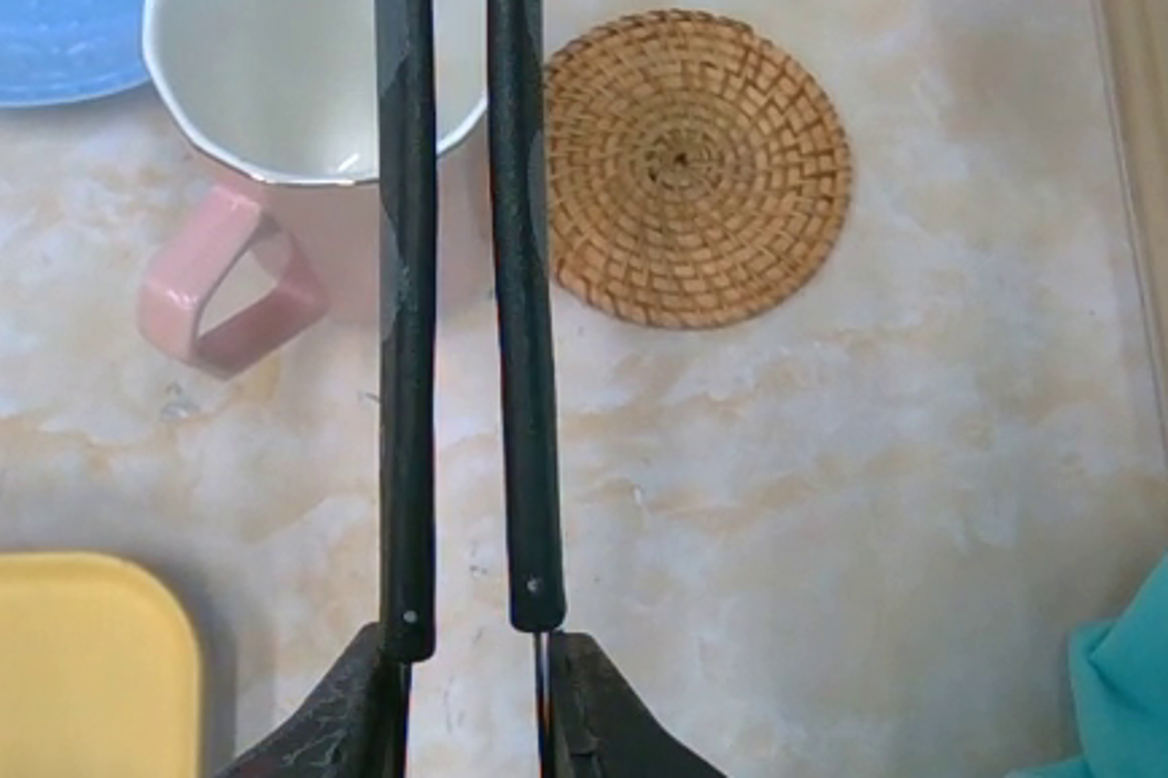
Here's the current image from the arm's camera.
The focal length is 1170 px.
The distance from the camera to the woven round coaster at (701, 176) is 14.1 inches.
